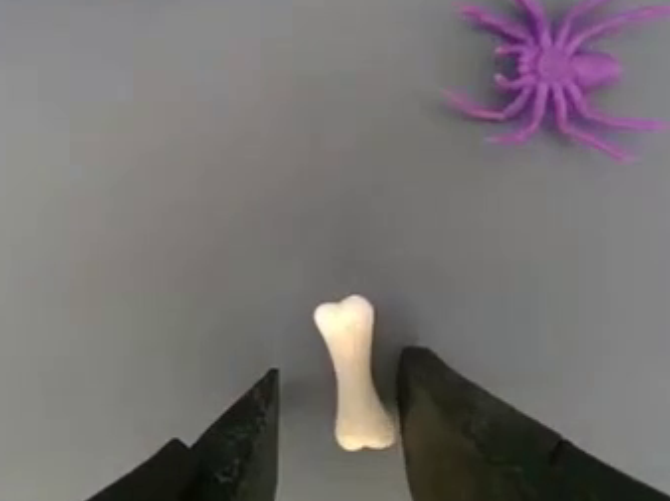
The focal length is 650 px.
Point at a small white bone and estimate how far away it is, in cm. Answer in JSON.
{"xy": [342, 319], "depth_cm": 10.2}
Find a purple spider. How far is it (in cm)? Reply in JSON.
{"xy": [563, 70], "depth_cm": 9.5}
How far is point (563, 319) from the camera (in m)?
0.102
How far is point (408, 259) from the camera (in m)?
0.102
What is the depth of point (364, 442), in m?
0.104
